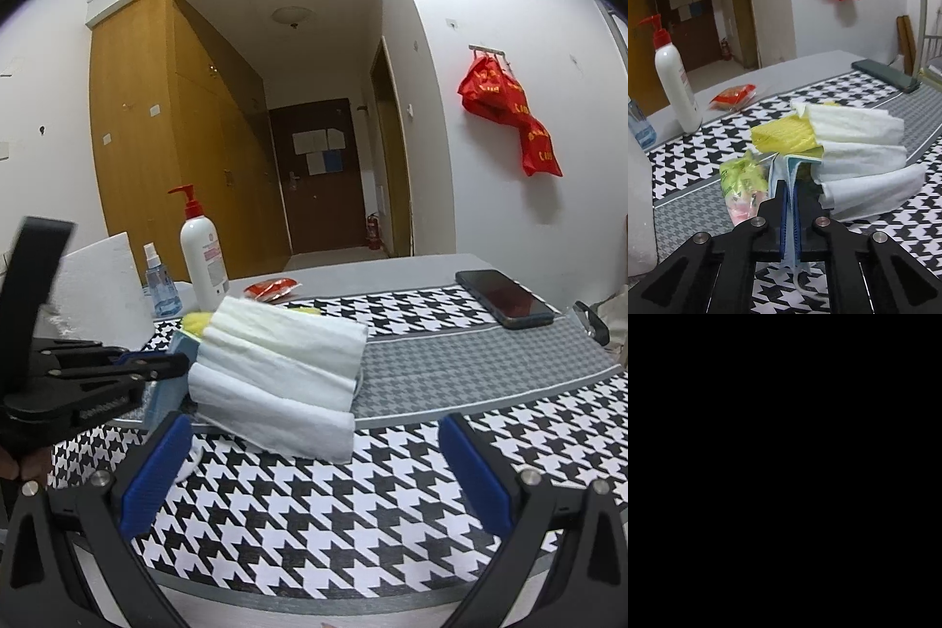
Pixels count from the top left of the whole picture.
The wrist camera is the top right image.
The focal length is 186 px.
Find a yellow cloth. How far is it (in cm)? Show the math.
Position in the image: (785, 137)
Opposite edges: (755, 146), (813, 128)
Size in pixels = √((813 − 755)² + (146 − 128)²) = 61 px
Actual size ≈ 4.7 cm
Distance from the camera = focal length × actual size / size in pixels = 186 × 4.7 / 61 = 14.3 cm
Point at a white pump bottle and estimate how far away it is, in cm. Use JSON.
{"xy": [676, 87], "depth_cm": 22.7}
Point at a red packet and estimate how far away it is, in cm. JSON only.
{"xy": [734, 98], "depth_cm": 30.3}
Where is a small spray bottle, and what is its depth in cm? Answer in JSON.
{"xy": [637, 120], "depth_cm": 24.3}
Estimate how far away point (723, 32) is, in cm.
306.4
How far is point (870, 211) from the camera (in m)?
0.13
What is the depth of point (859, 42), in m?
1.47
